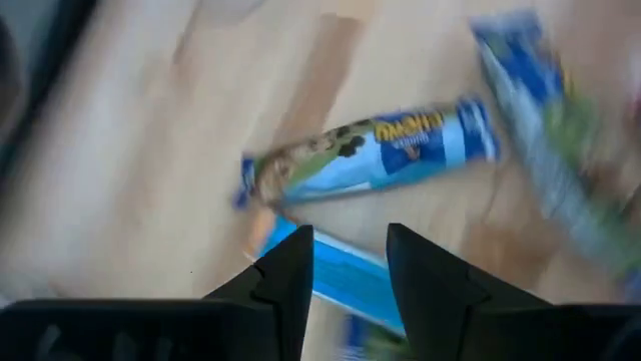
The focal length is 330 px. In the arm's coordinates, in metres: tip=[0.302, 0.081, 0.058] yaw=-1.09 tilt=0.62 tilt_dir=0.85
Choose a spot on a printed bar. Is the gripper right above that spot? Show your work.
Printed bar: pixel (371, 154)
Spot straight below the gripper: (374, 245)
Error right in the picture: about 0.003 m
Error up in the picture: about 0.041 m
Picture right, in the arm's axes = (cos(yaw), sin(yaw)) = (cos(-1.09), sin(-1.09)) = (0.462, -0.887)
Picture up, in the arm's axes = (-sin(yaw), cos(yaw)) = (0.887, 0.462)
Move = error right * picture right + error up * picture up = 0.003 * (0.462, -0.887) + 0.041 * (0.887, 0.462) = (0.038, 0.016) m
New position = tip + move = (0.302, 0.081) + (0.038, 0.016) = (0.340, 0.097) m
Distance to move = sqrt(0.038^2 + 0.016^2) = 0.041 m
Lined up (within 0.02 m)? 0.041 >= 0.02, so no
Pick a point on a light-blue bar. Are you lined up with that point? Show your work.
Light-blue bar: pixel (346, 286)
Spot straight below the gripper: (374, 245)
Error right in the picture: about -0.011 m
Error up in the picture: about -0.019 m
Picture right, in the arm's axes = (cos(yaw), sin(yaw)) = (cos(-1.09), sin(-1.09)) = (0.462, -0.887)
Picture up, in the arm's axes = (-sin(yaw), cos(yaw)) = (0.887, 0.462)
Move = error right * picture right + error up * picture up = -0.011 * (0.462, -0.887) + (-0.019) * (0.887, 0.462) = (-0.022, 0.001) m
New position = tip + move = (0.302, 0.081) + (-0.022, 0.001) = (0.280, 0.082) m
Distance to move = sqrt((-0.022)^2 + 0.001^2) = 0.022 m
Lined up (within 0.02 m)? 0.022 >= 0.02, so no
